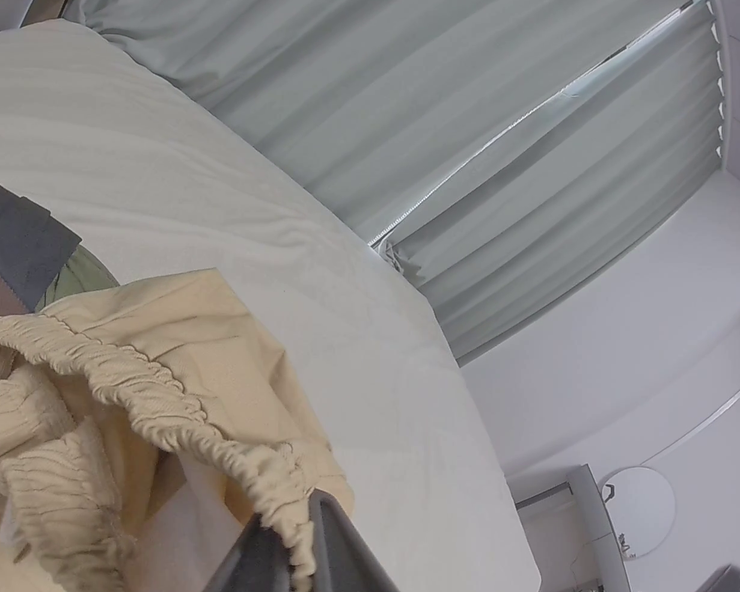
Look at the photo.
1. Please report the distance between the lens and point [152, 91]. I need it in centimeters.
From the lens, point [152, 91] is about 59.2cm away.
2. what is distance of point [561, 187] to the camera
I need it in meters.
The distance from the camera to point [561, 187] is 1.443m.
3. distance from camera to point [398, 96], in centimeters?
The z-distance from the camera to point [398, 96] is 101.0cm.
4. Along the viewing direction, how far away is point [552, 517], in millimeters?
The camera sees point [552, 517] at a depth of 1868mm.
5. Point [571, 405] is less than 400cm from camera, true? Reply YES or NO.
YES
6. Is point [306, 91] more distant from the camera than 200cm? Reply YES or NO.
NO
